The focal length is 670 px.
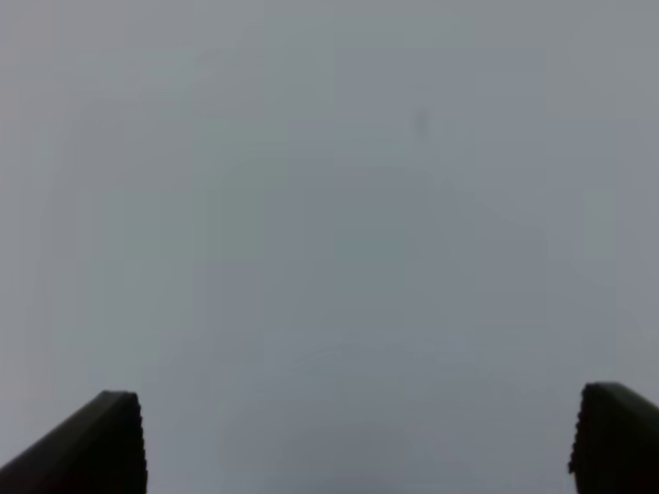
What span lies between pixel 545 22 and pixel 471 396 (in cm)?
22.8

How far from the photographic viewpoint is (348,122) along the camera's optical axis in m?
0.38

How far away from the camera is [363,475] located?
33.3 centimetres

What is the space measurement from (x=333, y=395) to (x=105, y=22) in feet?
0.81

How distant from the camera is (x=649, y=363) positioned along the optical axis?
357mm

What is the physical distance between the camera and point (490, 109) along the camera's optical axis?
0.39 m

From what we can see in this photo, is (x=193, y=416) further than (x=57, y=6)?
No

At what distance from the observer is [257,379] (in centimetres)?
34.1

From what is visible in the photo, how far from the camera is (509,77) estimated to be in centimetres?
39.4

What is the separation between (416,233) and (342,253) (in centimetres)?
4.2

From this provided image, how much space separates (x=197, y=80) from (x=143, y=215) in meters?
0.08

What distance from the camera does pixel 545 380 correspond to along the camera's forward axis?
0.35m

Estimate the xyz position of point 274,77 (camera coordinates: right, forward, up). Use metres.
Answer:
(-0.032, 0.385, 0.097)

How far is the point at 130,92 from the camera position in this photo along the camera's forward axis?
37.8cm

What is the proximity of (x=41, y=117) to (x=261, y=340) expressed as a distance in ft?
0.57

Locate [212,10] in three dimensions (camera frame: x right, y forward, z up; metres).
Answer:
(-0.068, 0.394, 0.138)

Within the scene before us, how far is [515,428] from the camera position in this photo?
344 mm

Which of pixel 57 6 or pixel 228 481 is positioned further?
pixel 57 6

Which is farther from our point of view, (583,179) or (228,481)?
(583,179)

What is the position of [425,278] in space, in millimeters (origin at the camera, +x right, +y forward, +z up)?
(52, 359, -17)

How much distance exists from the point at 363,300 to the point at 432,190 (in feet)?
0.24
